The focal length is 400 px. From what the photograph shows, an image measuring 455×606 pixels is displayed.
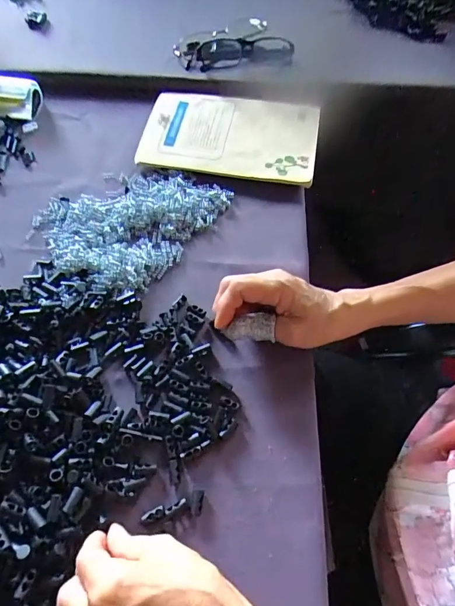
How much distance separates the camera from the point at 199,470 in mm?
325

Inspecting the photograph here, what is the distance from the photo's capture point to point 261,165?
475 millimetres

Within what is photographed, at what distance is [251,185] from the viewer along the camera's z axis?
0.46m

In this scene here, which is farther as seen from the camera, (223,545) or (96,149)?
(96,149)

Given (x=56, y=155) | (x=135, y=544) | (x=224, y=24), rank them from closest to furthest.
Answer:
(x=135, y=544)
(x=56, y=155)
(x=224, y=24)

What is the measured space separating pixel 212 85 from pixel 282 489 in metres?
0.50

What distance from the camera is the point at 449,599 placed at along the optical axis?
0.29 meters

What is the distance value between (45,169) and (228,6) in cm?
30.5

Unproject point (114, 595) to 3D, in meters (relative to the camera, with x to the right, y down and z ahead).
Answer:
(-0.064, 0.164, 0.225)

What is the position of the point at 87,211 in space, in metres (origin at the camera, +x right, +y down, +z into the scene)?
(-0.152, -0.100, 0.436)

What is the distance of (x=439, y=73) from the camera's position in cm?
62.3

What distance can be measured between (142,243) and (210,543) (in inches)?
11.17

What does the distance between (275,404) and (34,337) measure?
22.8 centimetres

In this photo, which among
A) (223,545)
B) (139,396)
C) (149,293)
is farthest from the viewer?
(149,293)

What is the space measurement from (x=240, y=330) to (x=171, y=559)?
6.74 inches

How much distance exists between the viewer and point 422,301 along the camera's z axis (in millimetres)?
364

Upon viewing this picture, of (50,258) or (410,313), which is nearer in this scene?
(410,313)

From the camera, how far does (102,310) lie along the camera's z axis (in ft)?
1.26

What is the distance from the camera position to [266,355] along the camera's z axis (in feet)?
1.21

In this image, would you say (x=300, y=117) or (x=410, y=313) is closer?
(x=410, y=313)

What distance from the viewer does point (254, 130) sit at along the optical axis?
19.21 inches

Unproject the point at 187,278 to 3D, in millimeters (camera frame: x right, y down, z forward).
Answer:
(-41, -25, 410)

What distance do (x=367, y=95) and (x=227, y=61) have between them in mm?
197
